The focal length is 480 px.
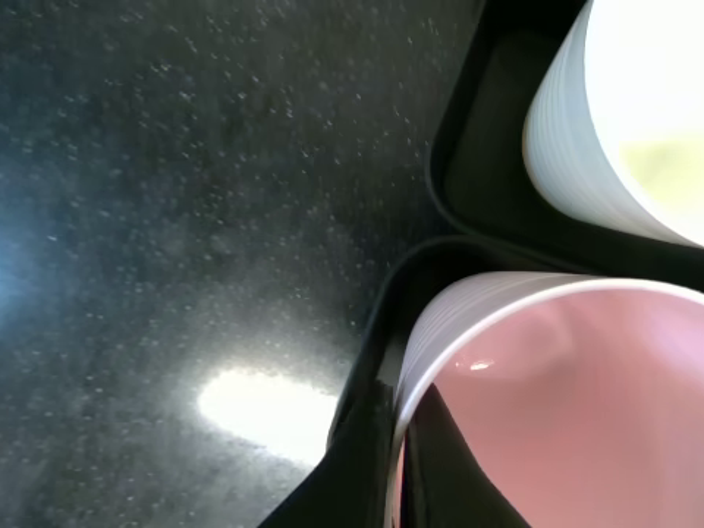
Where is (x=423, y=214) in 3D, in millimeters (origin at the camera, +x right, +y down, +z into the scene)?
(27, -18, 175)

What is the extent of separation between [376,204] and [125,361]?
0.370 feet

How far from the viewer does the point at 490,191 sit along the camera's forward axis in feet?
0.560

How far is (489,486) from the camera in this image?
0.066 metres

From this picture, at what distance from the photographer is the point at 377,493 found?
6.5 cm

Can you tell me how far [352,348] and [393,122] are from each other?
0.279 ft

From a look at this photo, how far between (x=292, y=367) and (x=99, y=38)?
145 millimetres

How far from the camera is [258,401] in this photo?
0.181 m

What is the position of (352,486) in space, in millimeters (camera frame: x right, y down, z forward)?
(0, 30, 64)

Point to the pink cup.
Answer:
(605,411)

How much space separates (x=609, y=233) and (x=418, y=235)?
0.069 metres

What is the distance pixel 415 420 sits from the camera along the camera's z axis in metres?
0.084

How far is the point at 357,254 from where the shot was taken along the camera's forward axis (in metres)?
0.177

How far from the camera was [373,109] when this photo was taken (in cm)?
17.6

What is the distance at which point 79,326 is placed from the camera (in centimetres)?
18.6
